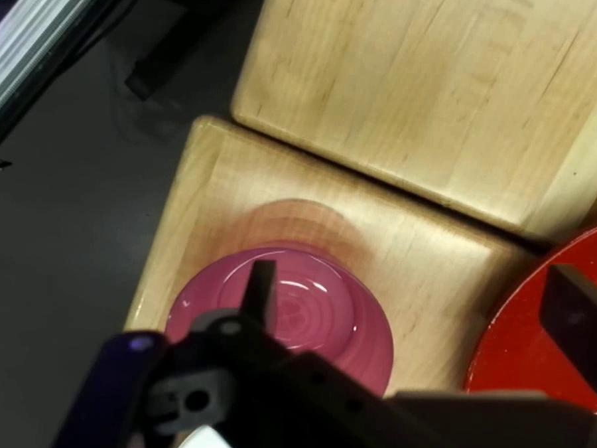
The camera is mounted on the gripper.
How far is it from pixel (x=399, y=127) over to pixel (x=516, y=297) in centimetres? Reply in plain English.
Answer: About 11.1 cm, straight-line.
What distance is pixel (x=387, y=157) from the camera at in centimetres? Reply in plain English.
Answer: Roughly 26.7 cm from the viewpoint.
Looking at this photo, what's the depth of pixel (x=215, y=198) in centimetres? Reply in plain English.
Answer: Pixel (x=215, y=198) sits about 27.8 cm away.
